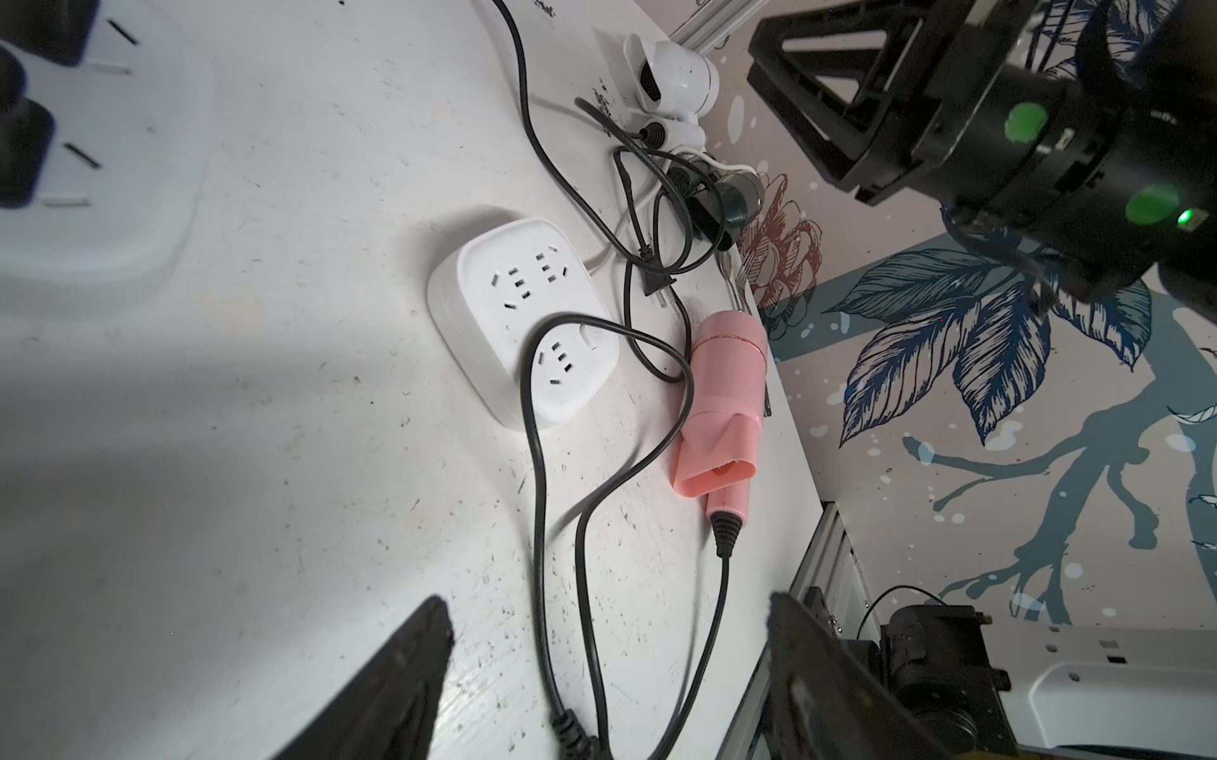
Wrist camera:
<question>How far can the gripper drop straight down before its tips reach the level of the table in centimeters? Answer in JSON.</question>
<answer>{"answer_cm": 11.0}</answer>
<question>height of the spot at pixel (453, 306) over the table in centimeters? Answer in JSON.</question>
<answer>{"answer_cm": 2.1}</answer>
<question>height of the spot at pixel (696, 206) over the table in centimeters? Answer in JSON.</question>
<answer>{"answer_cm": 2.7}</answer>
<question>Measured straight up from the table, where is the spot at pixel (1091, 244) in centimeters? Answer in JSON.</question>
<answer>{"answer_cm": 24.7}</answer>
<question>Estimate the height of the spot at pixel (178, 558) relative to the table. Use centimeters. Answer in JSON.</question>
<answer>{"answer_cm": 0.0}</answer>
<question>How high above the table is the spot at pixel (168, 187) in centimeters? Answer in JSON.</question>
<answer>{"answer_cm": 3.0}</answer>
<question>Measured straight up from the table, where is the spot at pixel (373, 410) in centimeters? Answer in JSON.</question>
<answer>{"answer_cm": 0.0}</answer>
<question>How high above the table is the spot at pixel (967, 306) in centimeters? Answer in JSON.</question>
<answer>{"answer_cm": 22.5}</answer>
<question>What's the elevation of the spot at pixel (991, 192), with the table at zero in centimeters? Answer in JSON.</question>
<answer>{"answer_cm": 22.0}</answer>
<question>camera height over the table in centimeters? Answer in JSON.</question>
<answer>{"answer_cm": 18.0}</answer>
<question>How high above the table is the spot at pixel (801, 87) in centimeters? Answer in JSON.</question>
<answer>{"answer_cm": 16.5}</answer>
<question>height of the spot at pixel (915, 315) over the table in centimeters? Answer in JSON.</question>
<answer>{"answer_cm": 17.3}</answer>
